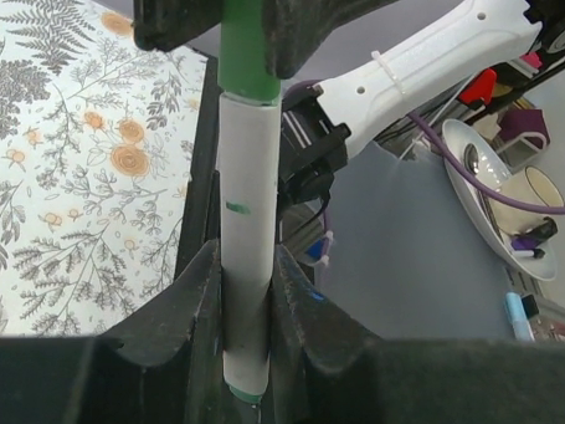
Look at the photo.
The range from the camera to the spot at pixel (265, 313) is 4.8 in.
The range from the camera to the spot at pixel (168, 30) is 2.6 in.
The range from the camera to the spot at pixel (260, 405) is 16.3 in.
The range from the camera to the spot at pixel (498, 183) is 34.7 in.
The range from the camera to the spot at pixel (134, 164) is 18.7 in.
